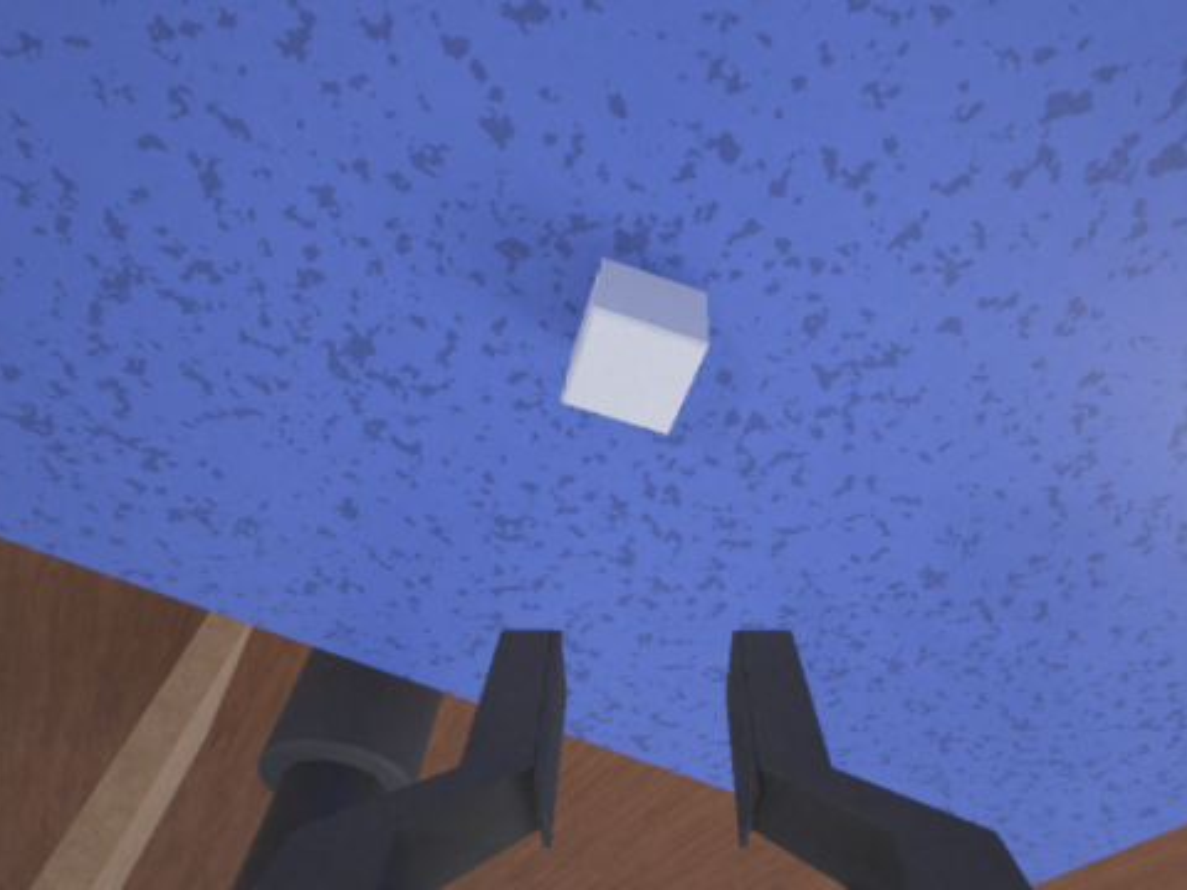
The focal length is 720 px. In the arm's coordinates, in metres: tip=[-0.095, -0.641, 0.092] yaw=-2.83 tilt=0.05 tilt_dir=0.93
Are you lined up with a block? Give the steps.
Block: at (636, 347)
Spot straight below the gripper: (662, 339)
Error right in the picture ≈ -0.007 m
Error up in the picture ≈ -0.003 m
Picture right, in the arm's axes = (cos(yaw), sin(yaw)) = (cos(-2.83), sin(-2.83)) = (-0.952, -0.307)
Picture up, in the arm's axes = (-sin(yaw), cos(yaw)) = (0.307, -0.952)
Move = error right × picture right + error up × picture up = -0.007 × (-0.952, -0.307) + (-0.003) × (0.307, -0.952) = (0.006, 0.005) m
New position = tip + move = (-0.095, -0.641) + (0.006, 0.005) = (-0.089, -0.636) m
Distance to move = √(0.006² + 0.005²) = 0.008 m
Lined up (within 0.02 m)? 0.008 < 0.02, so yes
